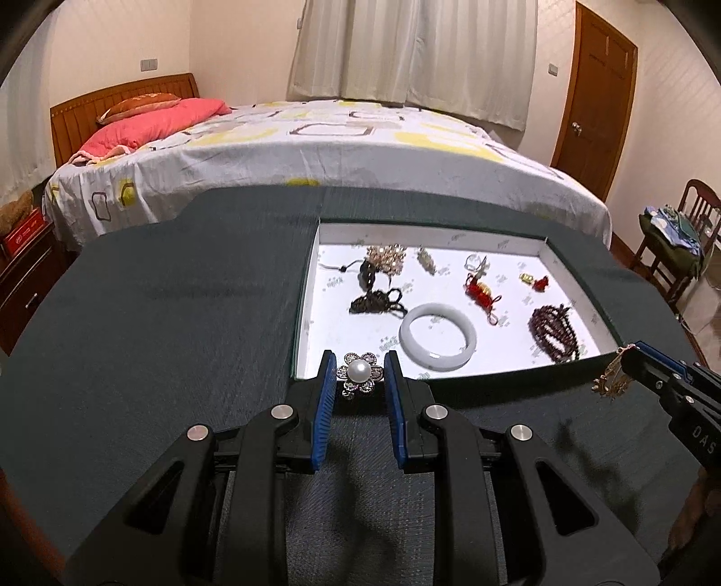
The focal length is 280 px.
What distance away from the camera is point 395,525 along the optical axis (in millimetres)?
125

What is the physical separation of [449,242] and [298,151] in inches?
15.56

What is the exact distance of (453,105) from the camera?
1478mm

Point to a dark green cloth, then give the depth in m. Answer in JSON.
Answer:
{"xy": [158, 316], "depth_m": 0.229}

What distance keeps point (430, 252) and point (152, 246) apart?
0.391 metres

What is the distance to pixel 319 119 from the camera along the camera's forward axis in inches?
32.44

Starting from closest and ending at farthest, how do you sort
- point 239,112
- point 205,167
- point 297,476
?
point 297,476
point 205,167
point 239,112

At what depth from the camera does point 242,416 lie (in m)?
0.172

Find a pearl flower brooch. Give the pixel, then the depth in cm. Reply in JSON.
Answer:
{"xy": [359, 372], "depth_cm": 11.9}

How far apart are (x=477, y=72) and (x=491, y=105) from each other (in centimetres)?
26.0

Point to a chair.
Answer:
(676, 244)

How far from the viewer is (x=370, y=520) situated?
0.417 ft

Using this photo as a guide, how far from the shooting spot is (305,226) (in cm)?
36.9

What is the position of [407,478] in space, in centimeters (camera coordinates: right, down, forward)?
(3.0, 12.2, 15.0)

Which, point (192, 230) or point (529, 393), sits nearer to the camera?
point (529, 393)

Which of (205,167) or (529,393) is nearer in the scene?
(529,393)

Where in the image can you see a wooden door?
[595, 95]

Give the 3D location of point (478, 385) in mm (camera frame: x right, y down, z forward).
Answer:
(85, 68, 180)

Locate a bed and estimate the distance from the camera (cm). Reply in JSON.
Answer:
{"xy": [316, 149], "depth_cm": 53.3}

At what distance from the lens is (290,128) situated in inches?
26.71

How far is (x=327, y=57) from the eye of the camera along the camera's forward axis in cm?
133.3

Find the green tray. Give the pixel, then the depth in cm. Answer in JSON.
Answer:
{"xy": [306, 290], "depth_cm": 23.9}

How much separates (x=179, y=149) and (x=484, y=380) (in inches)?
31.28
